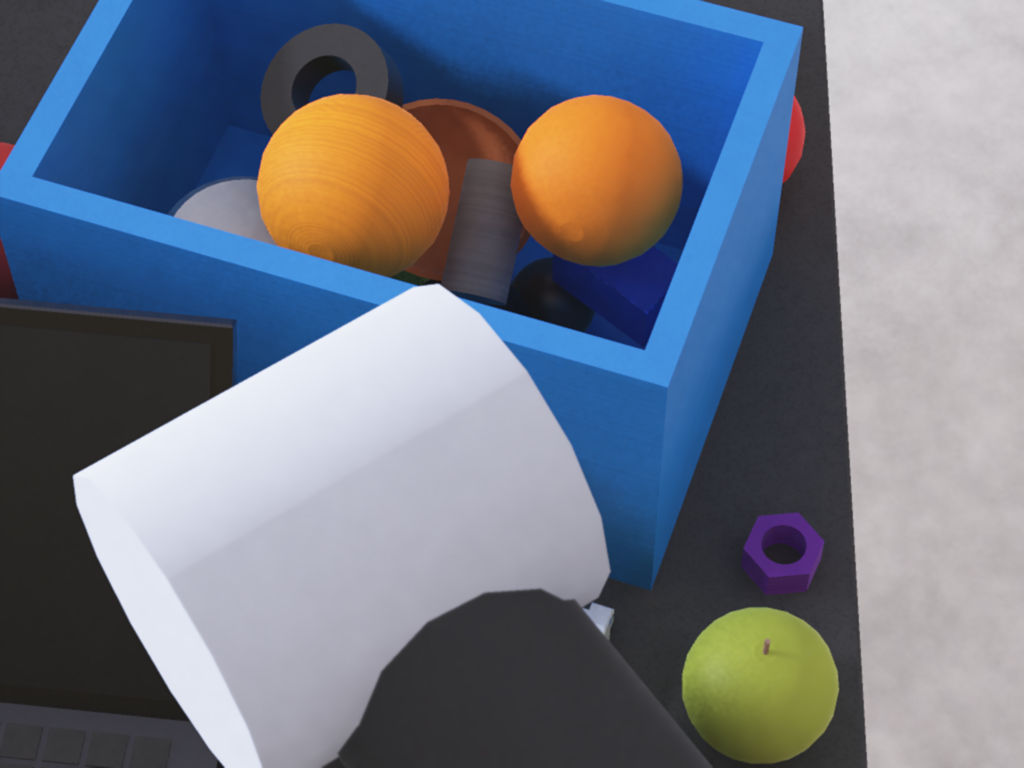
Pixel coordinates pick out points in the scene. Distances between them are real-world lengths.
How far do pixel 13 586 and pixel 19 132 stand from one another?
1.010 feet

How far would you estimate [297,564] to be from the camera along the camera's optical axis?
1.596 feet

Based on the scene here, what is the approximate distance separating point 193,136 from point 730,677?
397 mm

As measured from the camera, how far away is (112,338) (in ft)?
3.389

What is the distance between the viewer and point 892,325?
2351 mm

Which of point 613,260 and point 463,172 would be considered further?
point 463,172

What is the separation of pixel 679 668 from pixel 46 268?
331 millimetres

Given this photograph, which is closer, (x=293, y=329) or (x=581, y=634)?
(x=581, y=634)

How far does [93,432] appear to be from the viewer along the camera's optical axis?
105.1 centimetres

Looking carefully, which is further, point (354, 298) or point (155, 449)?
point (354, 298)

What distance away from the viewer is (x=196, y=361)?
103.3 centimetres

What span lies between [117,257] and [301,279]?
8.8 cm

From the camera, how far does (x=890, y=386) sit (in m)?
2.314

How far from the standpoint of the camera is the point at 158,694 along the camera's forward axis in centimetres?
110.1

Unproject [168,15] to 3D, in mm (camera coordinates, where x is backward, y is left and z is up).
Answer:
(-1173, 159, 171)

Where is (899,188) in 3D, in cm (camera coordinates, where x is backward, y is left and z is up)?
(-243.8, -37.3, 18.8)

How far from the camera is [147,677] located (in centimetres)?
109.8
